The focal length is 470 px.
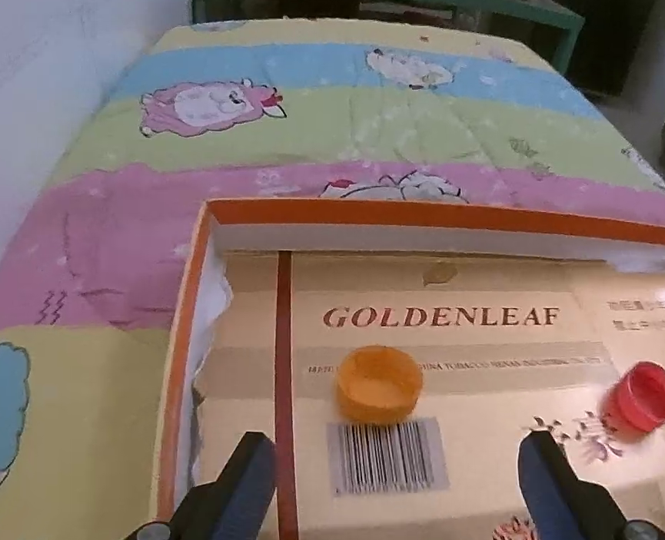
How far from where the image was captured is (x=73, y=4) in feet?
0.979

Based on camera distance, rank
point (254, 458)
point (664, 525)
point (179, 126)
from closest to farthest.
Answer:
point (254, 458), point (664, 525), point (179, 126)

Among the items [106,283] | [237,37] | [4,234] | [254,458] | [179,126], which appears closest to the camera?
[254,458]

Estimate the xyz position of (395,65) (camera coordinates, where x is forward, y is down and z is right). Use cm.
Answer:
(44.1, -20.7, 5.7)

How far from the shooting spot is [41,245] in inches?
9.23

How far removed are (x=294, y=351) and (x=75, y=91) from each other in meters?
0.308

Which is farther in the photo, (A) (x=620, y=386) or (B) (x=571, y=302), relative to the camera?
(B) (x=571, y=302)

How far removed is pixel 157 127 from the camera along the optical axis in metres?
0.328

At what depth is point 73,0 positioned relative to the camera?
29.7 cm

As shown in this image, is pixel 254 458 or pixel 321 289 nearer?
pixel 254 458

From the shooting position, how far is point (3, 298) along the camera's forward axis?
20.7 cm

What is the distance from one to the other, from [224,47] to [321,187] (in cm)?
29.4

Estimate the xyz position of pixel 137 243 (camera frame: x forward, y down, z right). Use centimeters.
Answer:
(23.6, -1.6, -10.4)

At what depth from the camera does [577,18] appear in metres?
0.819

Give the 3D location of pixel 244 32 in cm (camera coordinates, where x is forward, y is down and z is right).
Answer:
(50.8, -28.3, -11.3)

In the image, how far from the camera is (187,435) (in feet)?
0.497

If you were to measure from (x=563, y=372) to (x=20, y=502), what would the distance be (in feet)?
0.760

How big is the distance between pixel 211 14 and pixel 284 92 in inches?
24.55

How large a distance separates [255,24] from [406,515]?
568 mm

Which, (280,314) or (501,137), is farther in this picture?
(501,137)

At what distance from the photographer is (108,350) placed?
0.618 ft

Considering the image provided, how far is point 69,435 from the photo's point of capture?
0.158 m

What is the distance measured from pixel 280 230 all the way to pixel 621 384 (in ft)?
0.557
